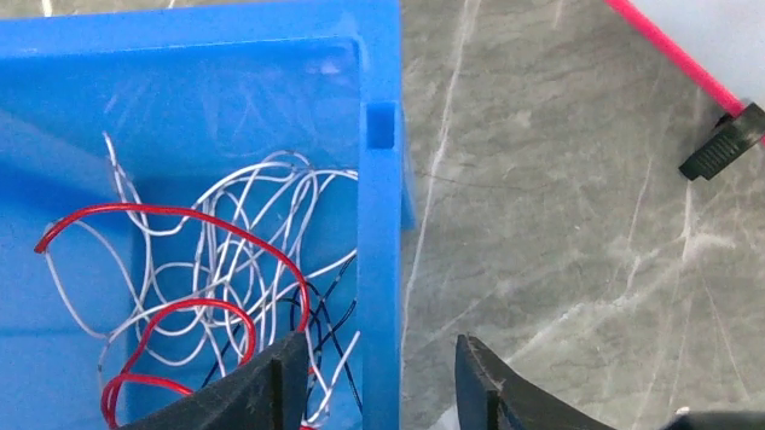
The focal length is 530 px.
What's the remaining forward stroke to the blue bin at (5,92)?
Around 65 mm.
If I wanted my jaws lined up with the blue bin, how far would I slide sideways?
Left 116 mm.
